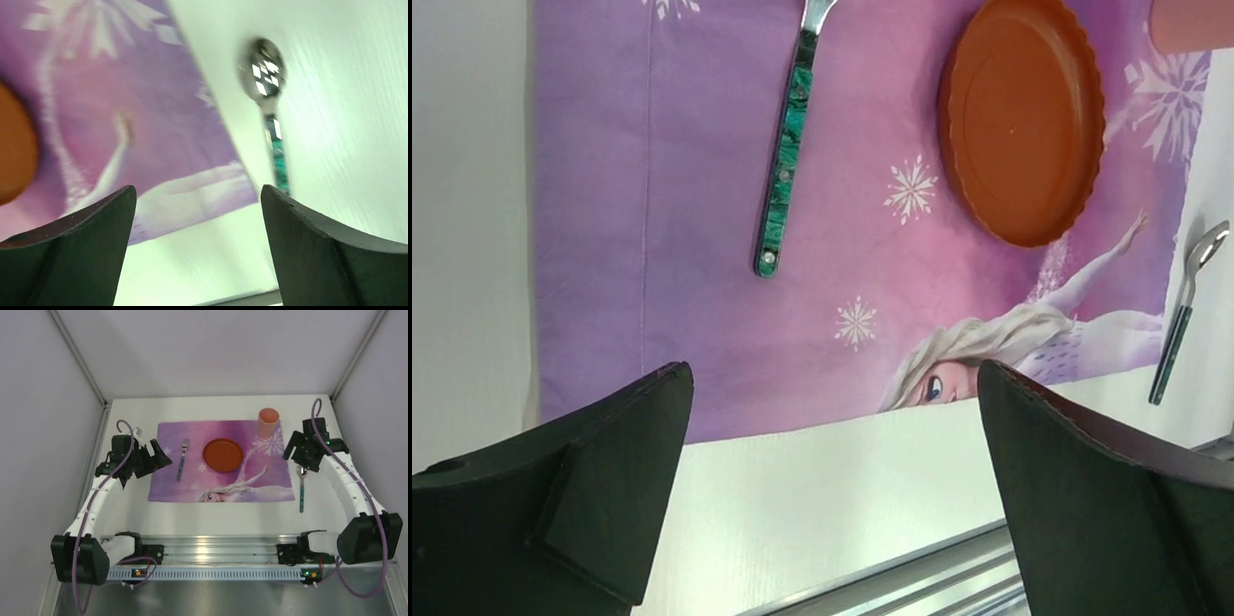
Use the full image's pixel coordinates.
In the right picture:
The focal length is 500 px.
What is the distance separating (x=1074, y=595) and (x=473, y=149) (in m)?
0.258

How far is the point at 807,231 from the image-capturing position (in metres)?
0.297

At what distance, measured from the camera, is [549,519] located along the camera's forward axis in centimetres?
7.7

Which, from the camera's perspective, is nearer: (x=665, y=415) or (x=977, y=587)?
(x=665, y=415)

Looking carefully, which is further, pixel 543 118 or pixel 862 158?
pixel 862 158

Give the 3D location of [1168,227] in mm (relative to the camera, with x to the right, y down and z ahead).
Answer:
(341, -82, 500)

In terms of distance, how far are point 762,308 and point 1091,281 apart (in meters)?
0.322

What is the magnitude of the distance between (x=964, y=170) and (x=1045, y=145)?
0.090 metres

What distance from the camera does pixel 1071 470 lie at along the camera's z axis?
3.53 inches

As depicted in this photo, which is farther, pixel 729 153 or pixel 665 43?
pixel 729 153

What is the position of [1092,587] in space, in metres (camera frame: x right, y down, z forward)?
(0.044, 0.046, 0.082)

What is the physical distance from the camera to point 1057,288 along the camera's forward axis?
0.430 m

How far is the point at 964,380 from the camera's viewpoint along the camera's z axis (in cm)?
37.8

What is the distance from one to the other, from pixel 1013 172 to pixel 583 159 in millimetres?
288

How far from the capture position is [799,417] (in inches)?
12.50

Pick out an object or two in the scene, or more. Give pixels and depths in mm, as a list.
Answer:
- fork (787, 154): 276 mm

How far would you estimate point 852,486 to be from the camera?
0.356 m

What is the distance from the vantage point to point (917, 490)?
39.2 centimetres
